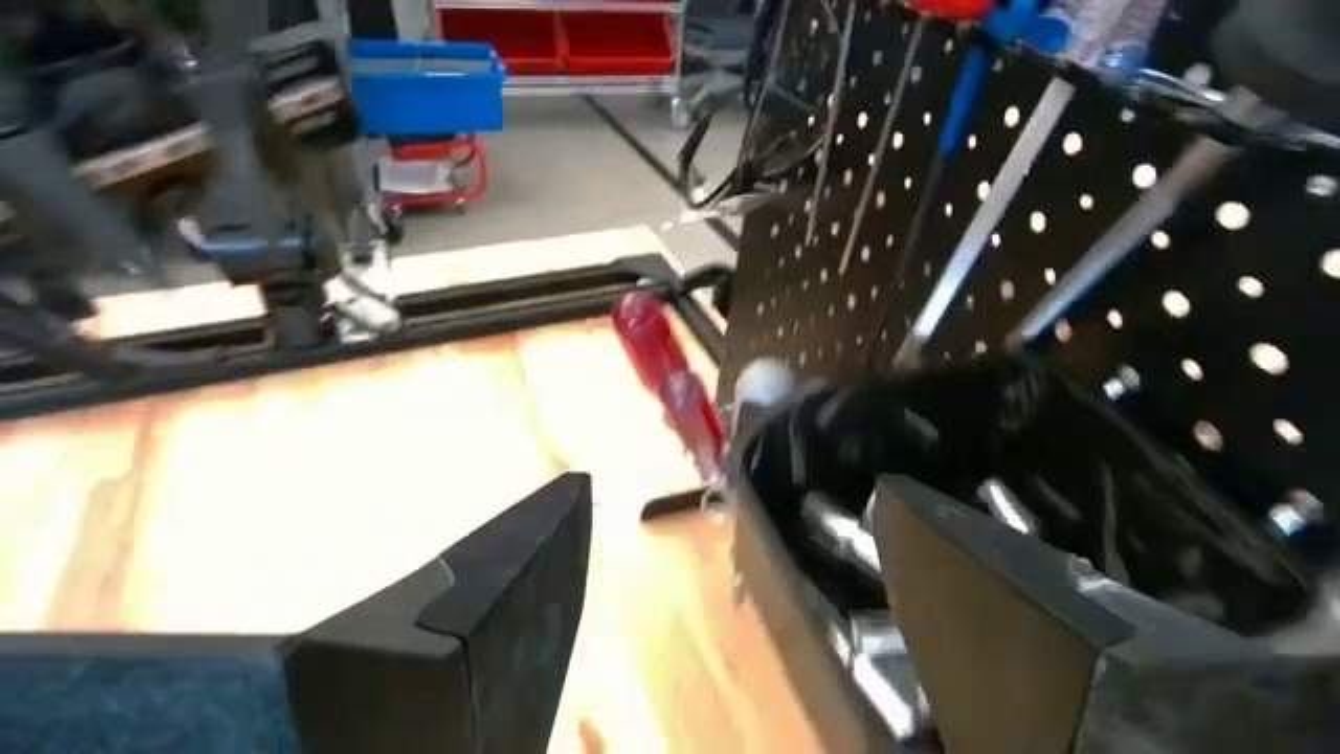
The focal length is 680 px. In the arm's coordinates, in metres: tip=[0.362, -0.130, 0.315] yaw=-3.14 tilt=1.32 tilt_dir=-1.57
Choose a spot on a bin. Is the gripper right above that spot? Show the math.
Bin: at (786, 566)
Going straight down, the gripper lands: below the image
Error right in the image ≈ 0.016 m
Error up in the image ≈ 0.025 m
Image right, in the arm's axes = (cos(yaw), sin(yaw)) = (cos(-3.14), sin(-3.14)) = (-1.000, -0.002)
Image up, in the arm's axes = (-sin(yaw), cos(yaw)) = (0.002, -1.000)
Move = error right × image right + error up × image up = 0.016 × (-1.000, -0.002) + 0.025 × (0.002, -1.000) = (-0.016, -0.025) m
New position = tip + move = (0.362, -0.130) + (-0.016, -0.025) = (0.346, -0.155) m
Length of the move = √((-0.016)² + (-0.025)²) = 0.030 m
Lined up (within 0.02 m)? 0.030 ≥ 0.02, so no
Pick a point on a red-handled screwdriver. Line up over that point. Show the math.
Red-handled screwdriver: at (671, 388)
Going straight down, the gripper lands: below the image
Error right in the image ≈ -0.010 m
Error up in the image ≈ 0.176 m
Image right, in the arm's axes = (cos(yaw), sin(yaw)) = (cos(-3.14), sin(-3.14)) = (-1.000, -0.002)
Image up, in the arm's axes = (-sin(yaw), cos(yaw)) = (0.002, -1.000)
Move = error right × image right + error up × image up = -0.010 × (-1.000, -0.002) + 0.176 × (0.002, -1.000) = (0.010, -0.176) m
New position = tip + move = (0.362, -0.130) + (0.010, -0.176) = (0.372, -0.306) m
Length of the move = √(0.010² + (-0.176)²) = 0.176 m
Lined up already (within 0.02 m)? 0.176 ≥ 0.02, so no
